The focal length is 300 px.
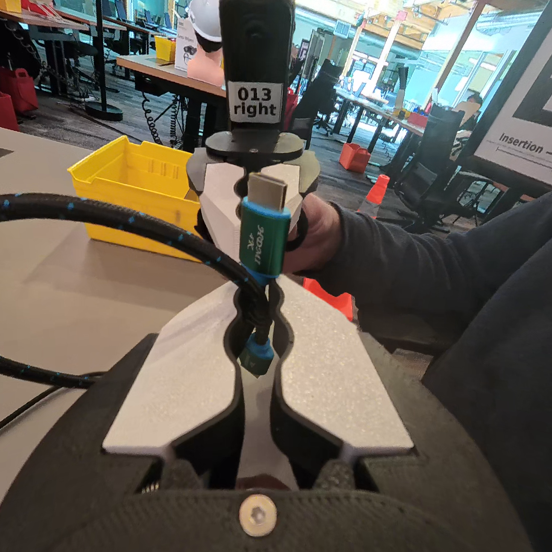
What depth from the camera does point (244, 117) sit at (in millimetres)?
246

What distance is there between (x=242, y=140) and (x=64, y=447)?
224 mm

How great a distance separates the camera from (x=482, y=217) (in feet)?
11.261

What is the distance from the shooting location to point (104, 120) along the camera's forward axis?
3329mm

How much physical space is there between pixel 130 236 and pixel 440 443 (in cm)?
47.5

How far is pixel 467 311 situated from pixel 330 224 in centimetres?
22.3

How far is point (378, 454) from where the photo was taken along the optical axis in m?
0.060

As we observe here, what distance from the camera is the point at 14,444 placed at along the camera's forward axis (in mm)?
217

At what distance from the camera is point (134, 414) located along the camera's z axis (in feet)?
0.212

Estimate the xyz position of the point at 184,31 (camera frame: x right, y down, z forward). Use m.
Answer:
(-0.499, -1.284, 1.713)

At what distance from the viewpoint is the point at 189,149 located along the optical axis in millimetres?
1853

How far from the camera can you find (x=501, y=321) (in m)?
0.295

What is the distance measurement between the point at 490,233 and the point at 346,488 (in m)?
0.423

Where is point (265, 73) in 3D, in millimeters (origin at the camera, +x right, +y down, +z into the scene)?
(-9, -137, 221)

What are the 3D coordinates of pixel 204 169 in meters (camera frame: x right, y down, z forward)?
(-0.048, -0.068, 0.203)

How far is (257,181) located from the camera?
108 mm

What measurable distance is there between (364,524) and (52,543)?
0.050 meters
